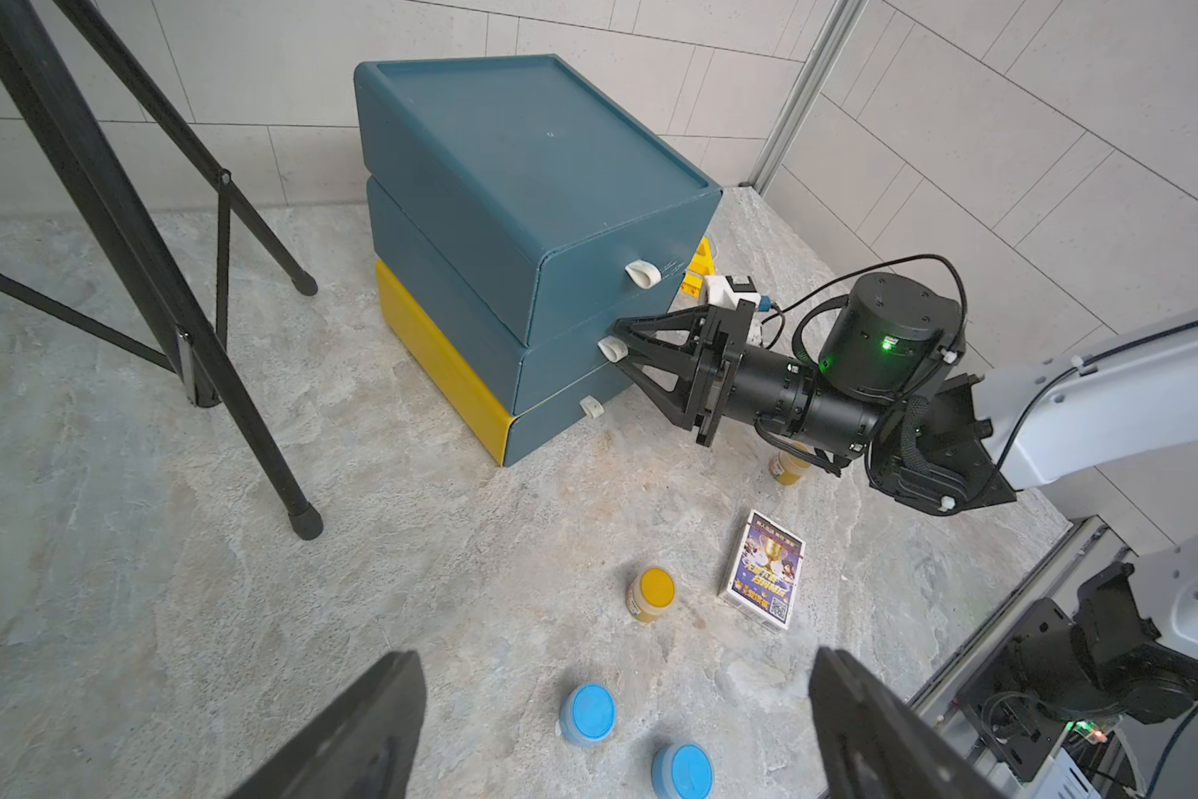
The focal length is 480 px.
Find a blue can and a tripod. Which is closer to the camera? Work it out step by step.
Blue can: at (674, 758), depth: about 31.6 cm
Tripod: at (82, 156), depth: about 20.2 cm
Comparison: 20.2 < 31.6
Closer: tripod
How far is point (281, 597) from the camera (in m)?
0.322
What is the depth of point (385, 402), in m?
0.423
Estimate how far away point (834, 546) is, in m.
0.478
